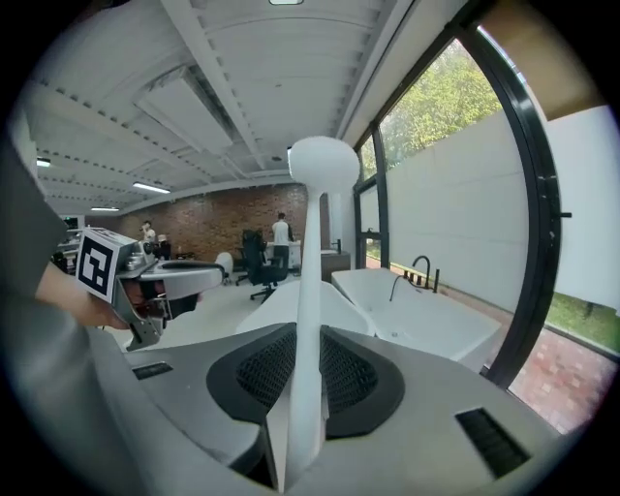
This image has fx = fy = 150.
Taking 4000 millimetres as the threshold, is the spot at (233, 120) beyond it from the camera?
No.
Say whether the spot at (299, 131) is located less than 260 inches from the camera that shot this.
Yes.
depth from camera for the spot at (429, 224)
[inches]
About 54.3 inches.
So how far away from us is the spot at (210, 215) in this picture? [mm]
About 4844 millimetres.
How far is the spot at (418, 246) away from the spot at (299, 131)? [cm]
About 323.3 centimetres.
